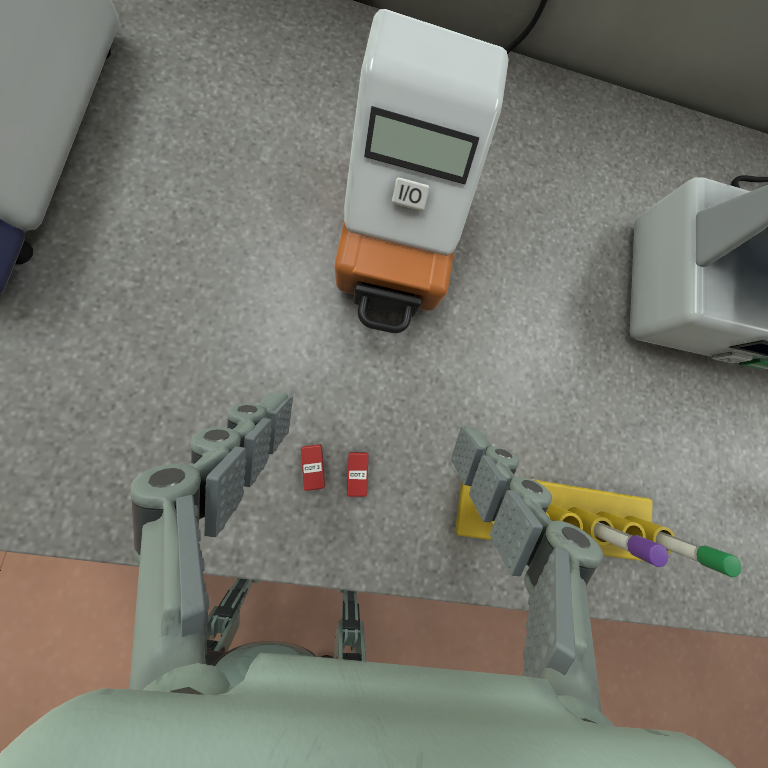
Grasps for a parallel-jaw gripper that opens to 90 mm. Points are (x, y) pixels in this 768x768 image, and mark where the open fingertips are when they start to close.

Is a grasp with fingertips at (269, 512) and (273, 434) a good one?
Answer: No

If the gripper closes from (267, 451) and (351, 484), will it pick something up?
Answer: No

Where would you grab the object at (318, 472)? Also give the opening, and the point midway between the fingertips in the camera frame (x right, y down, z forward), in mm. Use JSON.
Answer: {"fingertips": [[290, 468], [336, 463]], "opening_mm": 41, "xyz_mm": [-63, 73, 254]}

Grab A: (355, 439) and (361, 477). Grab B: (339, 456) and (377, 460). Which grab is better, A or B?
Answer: B

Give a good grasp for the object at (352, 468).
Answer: [[335, 472], [378, 472]]

